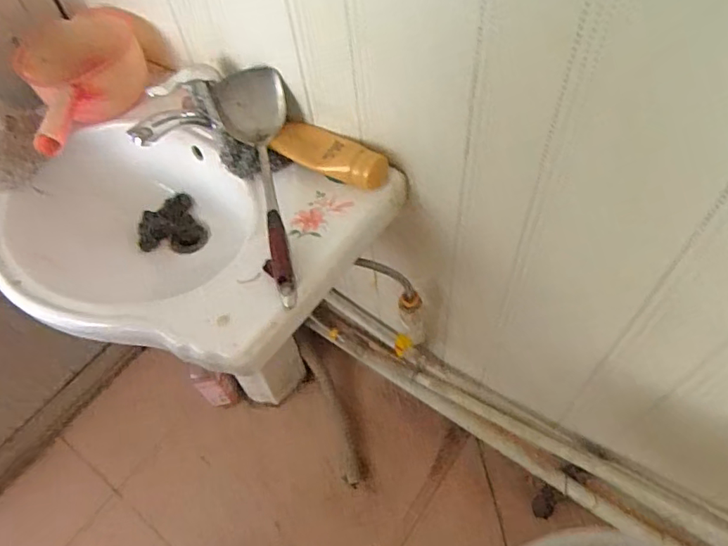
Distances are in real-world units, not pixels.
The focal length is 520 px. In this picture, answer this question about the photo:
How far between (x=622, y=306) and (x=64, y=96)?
2.615 ft

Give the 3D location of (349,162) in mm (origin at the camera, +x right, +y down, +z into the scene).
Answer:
(-19, -141, 664)

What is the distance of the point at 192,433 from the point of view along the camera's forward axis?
1273 mm

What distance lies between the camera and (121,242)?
2.634 feet

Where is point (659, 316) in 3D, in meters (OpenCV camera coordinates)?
(0.333, 0.049, 0.590)

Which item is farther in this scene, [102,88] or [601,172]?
[102,88]

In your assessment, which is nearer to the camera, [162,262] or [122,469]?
[162,262]

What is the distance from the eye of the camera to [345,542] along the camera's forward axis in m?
1.144

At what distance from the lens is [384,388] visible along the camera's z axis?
1.252m

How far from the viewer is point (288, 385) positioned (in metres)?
1.291

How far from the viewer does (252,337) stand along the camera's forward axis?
57.3cm

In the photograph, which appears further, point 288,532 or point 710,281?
point 288,532

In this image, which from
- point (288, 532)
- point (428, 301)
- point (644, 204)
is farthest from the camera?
point (288, 532)

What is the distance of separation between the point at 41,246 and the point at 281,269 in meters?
0.394

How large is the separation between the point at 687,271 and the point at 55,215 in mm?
818

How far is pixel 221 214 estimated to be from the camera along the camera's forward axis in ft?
2.866

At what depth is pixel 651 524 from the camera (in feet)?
2.839

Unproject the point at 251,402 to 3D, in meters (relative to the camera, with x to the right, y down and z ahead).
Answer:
(-0.276, 0.316, 1.280)

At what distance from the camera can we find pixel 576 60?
431 millimetres

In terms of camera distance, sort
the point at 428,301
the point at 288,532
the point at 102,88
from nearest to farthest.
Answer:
the point at 102,88 < the point at 428,301 < the point at 288,532

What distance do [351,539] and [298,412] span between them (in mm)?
303

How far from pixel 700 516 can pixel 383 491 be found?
620 mm

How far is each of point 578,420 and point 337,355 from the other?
55.9 centimetres
